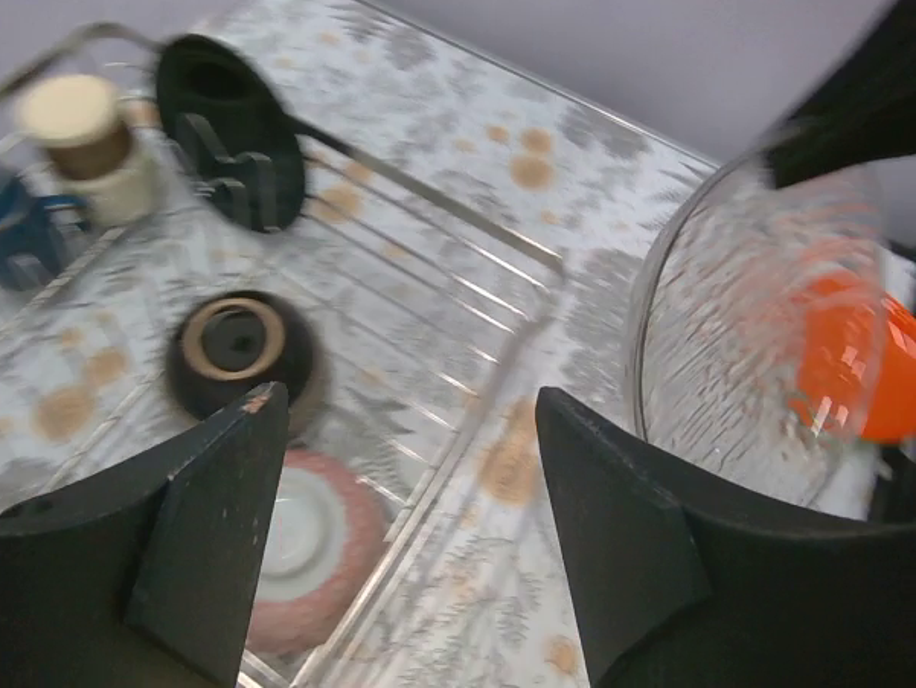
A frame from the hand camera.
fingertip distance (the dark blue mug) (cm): 35.1
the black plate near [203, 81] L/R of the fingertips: left
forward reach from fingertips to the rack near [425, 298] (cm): 23.9
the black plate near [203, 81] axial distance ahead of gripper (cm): 29.3
